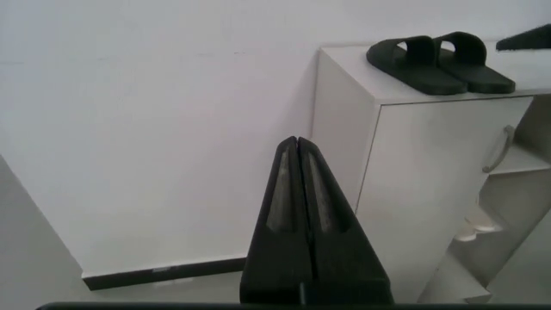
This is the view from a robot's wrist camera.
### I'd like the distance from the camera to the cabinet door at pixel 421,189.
0.35 meters

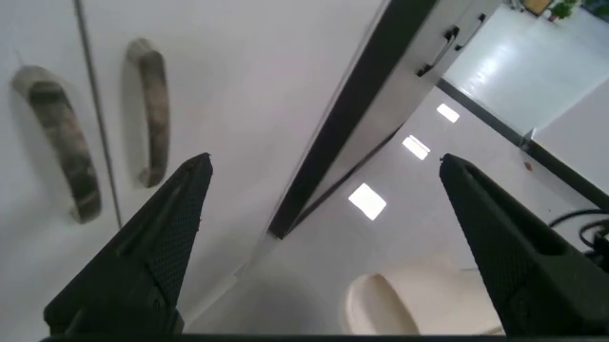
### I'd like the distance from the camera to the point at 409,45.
0.43 meters

